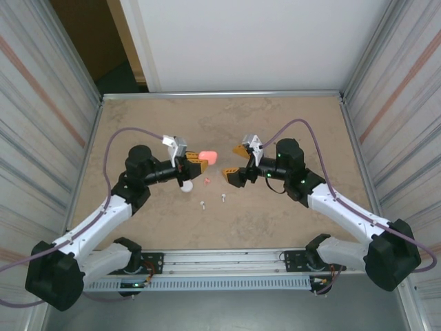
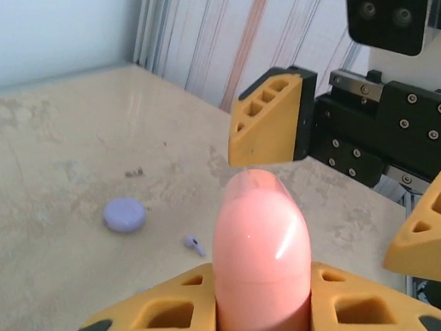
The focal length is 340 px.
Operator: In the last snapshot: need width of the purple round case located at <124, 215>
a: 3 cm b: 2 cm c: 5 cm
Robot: c: 5 cm
